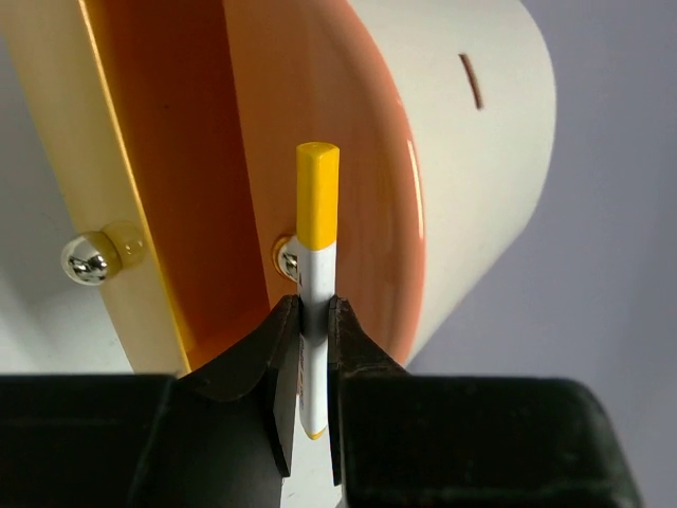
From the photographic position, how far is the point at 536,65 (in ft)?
0.72

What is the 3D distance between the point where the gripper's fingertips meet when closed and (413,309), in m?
0.04

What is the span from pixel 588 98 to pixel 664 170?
10.0cm

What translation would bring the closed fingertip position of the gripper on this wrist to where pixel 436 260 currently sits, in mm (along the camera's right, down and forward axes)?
(45, -16, 5)

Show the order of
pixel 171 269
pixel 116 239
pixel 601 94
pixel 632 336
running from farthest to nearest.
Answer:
pixel 632 336, pixel 601 94, pixel 171 269, pixel 116 239

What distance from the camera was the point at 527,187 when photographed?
237mm

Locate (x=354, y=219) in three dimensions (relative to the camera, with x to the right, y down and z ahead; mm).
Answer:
(9, -14, 152)

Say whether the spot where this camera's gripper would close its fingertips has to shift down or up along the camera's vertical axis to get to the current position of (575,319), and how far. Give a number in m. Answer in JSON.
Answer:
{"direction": "down", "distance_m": 0.063}

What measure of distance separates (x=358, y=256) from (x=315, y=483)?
0.64 metres

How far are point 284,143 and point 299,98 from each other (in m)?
0.02

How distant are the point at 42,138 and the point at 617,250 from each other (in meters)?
0.53

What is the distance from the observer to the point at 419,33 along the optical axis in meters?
0.15

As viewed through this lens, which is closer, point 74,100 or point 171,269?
point 74,100

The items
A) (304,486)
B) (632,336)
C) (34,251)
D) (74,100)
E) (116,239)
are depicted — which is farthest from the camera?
(304,486)

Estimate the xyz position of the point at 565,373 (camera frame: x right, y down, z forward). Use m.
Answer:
(0.336, 0.164, 0.588)

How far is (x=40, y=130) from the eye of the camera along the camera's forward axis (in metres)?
0.18

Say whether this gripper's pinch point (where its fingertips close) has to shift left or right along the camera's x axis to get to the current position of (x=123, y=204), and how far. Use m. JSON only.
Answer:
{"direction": "left", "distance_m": 0.072}

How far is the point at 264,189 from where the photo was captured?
17.3cm

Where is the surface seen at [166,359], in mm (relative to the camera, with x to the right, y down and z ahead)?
(-77, 48, 195)

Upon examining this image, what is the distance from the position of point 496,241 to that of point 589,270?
346 millimetres

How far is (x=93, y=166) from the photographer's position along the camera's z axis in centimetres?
15.7

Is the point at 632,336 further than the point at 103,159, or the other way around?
the point at 632,336

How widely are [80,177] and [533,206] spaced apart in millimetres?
257

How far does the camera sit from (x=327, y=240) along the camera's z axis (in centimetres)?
12.4

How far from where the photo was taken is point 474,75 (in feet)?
0.56

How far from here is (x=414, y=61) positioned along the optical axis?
13.8cm

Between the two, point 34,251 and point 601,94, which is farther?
point 601,94
